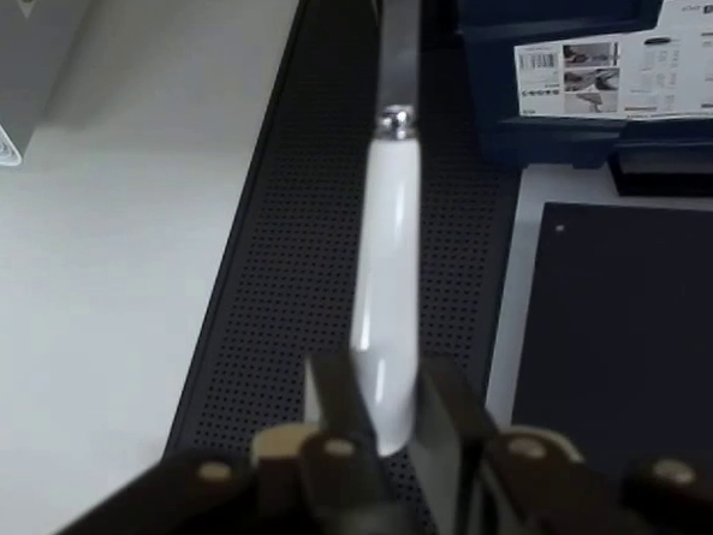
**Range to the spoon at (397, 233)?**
16.6 cm

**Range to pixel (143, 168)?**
115.6 cm

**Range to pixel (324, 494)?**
11.6 cm

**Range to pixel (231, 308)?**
100.9 cm

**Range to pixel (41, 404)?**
103.6 cm

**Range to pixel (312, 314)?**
97.8 cm

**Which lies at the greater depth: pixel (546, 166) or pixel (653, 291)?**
Pixel (546, 166)

